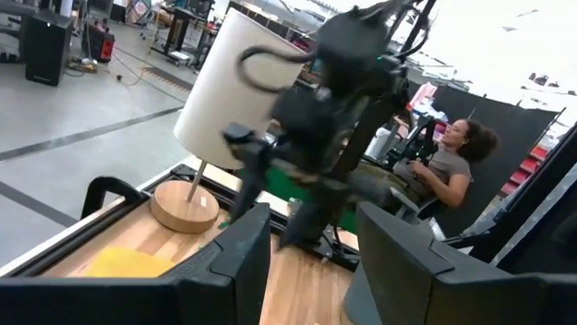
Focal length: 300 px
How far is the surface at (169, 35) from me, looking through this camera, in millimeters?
5383 mm

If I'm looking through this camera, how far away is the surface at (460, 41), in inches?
176 in

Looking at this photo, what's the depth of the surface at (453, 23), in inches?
175 in

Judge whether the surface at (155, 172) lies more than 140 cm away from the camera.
yes

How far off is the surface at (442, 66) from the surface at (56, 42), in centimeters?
501 cm

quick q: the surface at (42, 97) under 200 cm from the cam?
no

